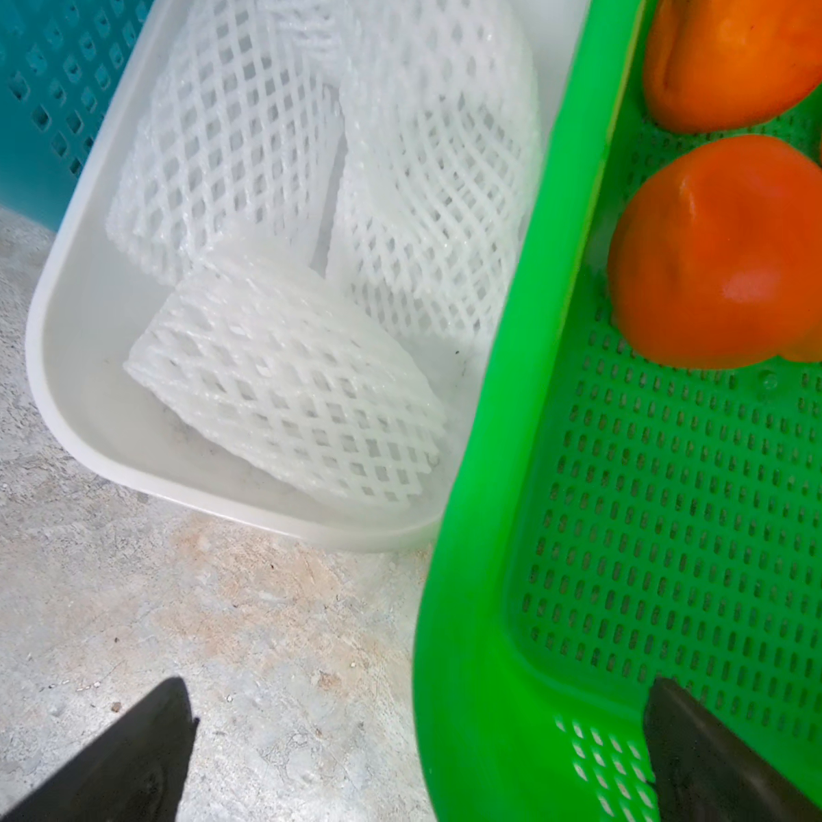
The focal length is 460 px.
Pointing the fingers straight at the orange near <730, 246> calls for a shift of 104 millimetres right and 72 millimetres up.
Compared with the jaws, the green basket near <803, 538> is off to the right.
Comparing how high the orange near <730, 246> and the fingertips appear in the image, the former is higher.
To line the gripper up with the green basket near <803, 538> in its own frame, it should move 173 millimetres right and 42 millimetres down.
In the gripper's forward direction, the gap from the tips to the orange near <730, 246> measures 101 millimetres.
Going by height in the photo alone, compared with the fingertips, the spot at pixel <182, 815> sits lower.
